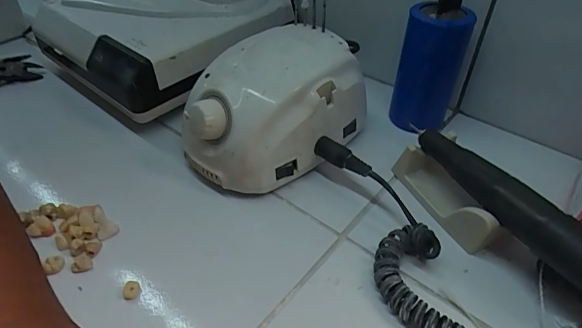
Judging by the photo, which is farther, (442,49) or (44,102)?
(44,102)

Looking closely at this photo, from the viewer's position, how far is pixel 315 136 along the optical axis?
29.2 cm

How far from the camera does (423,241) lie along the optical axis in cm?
25.1

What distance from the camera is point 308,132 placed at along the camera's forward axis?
0.937 feet

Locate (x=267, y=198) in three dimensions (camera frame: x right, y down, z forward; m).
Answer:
(-0.018, 0.026, 0.292)

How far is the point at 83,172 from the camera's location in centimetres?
39.0

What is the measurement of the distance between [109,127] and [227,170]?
0.148 meters

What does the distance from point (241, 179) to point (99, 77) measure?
0.518ft

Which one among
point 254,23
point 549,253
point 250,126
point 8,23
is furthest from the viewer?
point 8,23

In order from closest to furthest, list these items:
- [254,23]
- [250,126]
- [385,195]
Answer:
1. [250,126]
2. [385,195]
3. [254,23]

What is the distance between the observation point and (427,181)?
0.306 m

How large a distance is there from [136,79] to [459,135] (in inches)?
11.23

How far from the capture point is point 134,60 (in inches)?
11.92

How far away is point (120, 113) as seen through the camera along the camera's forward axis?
1.102 ft

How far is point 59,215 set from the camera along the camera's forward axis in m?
0.274

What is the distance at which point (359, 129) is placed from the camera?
33.5 cm

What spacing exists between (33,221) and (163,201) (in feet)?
0.338

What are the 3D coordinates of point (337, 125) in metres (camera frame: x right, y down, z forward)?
(0.036, -0.031, 0.306)

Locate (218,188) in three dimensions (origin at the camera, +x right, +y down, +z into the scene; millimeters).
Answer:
(-55, 18, 295)

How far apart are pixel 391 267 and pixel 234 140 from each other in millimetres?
132

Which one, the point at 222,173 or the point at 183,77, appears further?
the point at 183,77

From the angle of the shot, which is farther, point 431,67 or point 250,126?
point 431,67

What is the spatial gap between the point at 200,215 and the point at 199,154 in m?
0.060
